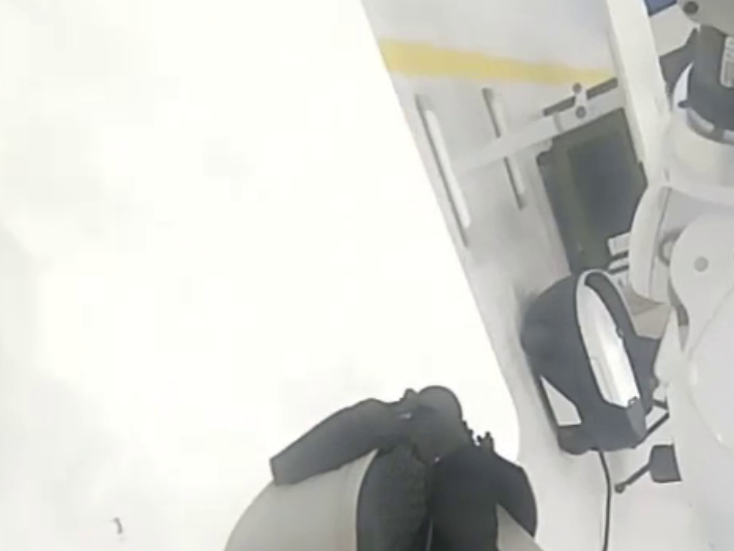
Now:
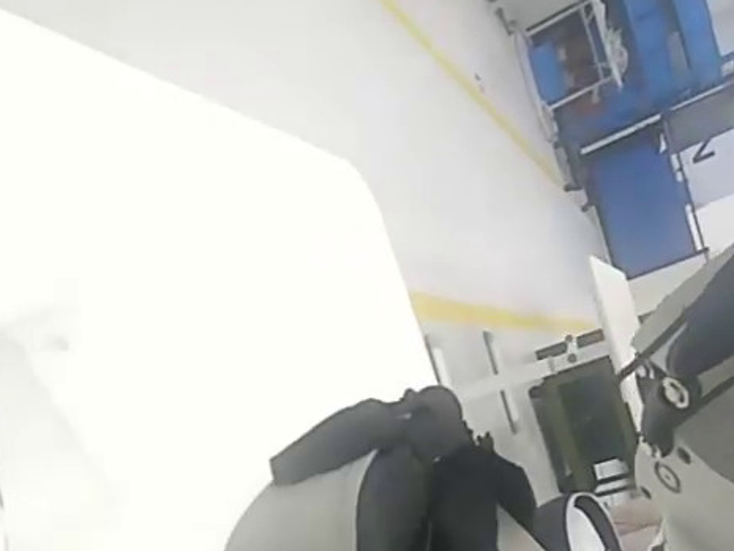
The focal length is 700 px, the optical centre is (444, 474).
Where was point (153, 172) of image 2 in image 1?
out of view
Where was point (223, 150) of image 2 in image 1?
out of view
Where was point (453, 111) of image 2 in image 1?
out of view
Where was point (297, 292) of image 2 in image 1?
[225, 17]
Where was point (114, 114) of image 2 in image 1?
out of view
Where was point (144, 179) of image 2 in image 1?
out of view
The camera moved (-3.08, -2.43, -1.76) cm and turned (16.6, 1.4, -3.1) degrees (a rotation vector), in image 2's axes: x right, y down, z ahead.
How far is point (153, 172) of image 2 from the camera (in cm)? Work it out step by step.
Same point in image 1: out of view, so can't triangulate
Depth ≈ 45.1 cm
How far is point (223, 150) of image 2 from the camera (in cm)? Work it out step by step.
Same point in image 1: out of view, so can't triangulate
Depth ≈ 52.9 cm
